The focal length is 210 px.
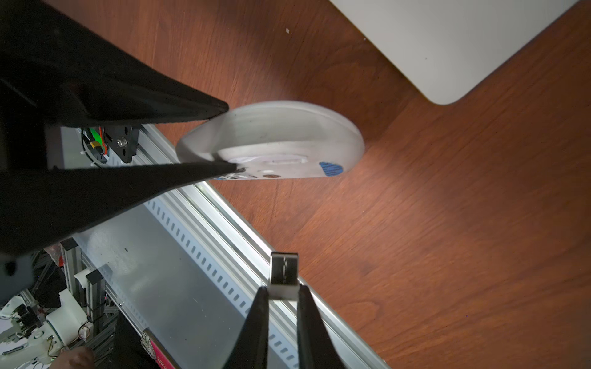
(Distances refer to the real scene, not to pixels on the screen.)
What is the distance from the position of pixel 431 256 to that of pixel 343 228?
6.6 centimetres

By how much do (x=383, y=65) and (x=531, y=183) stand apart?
106mm

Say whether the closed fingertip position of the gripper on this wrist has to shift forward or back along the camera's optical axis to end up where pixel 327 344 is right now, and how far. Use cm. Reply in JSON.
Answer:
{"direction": "back", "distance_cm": 3.2}

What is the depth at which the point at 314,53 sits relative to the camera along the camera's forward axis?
5.84 inches

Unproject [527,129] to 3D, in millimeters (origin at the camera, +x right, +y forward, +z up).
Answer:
(132, 113, 26)

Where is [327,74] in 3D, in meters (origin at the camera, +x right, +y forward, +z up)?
(0.030, 0.149, 0.072)

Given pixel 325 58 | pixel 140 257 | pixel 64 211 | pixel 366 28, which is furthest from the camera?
pixel 140 257

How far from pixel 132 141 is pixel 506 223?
0.387 metres

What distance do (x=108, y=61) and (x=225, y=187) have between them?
0.171 meters

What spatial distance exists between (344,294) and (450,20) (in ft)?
0.685

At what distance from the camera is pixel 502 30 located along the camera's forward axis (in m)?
0.100

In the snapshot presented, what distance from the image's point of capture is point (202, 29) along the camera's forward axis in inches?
7.27

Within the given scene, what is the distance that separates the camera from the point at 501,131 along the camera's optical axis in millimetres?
118

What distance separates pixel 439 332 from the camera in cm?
17.3

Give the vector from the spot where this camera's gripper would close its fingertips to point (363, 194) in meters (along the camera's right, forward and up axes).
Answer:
(0.061, 0.070, 0.041)

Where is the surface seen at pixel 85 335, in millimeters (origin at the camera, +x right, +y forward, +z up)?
(-664, 685, -476)

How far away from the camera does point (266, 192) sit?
0.211 metres

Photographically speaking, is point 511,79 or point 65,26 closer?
point 65,26

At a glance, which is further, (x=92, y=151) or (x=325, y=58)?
(x=92, y=151)

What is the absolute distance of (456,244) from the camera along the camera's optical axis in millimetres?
146

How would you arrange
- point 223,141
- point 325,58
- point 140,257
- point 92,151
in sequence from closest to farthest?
point 223,141 → point 325,58 → point 92,151 → point 140,257

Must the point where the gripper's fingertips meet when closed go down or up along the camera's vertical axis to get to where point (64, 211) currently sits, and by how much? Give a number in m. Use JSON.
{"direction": "up", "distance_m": 0.042}

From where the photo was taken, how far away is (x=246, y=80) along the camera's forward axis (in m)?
0.180

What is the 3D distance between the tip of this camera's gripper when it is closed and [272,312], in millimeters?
192

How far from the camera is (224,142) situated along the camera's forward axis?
0.315ft

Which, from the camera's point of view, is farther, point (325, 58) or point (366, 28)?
point (325, 58)
